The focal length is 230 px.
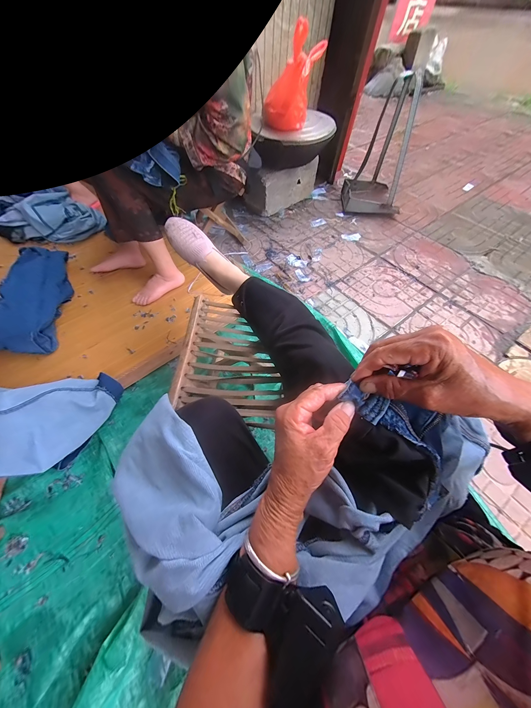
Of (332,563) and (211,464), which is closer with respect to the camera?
(332,563)

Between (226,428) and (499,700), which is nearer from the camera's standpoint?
(499,700)

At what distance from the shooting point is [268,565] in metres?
0.192

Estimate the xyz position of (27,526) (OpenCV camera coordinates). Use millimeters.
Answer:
(-568, 411, 548)

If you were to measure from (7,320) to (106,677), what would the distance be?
3.013 ft

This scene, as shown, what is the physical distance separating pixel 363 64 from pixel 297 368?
56.97 inches

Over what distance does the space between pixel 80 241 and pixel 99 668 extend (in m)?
1.437

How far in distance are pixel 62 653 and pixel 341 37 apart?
7.135 feet

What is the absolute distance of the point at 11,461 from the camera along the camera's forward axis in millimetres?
536

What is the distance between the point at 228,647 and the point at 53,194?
68.01 inches

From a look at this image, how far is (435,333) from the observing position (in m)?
0.182

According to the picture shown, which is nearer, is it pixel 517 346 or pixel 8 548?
pixel 8 548

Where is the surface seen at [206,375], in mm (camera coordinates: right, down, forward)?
(-115, 42, 447)

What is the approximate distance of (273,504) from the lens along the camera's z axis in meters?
0.206

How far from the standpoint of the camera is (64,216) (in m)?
1.053

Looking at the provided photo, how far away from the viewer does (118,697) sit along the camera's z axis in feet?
1.343

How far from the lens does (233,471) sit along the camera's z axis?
282 millimetres

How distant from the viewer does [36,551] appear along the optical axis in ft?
1.749

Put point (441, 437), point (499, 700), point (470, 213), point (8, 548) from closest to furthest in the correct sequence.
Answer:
point (499, 700) < point (441, 437) < point (8, 548) < point (470, 213)

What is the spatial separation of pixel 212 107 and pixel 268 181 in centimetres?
55.9

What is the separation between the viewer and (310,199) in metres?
1.314

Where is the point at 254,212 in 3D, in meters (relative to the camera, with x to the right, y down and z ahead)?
(-0.062, -0.767, 1.252)

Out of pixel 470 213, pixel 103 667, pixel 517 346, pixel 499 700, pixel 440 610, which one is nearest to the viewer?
pixel 499 700
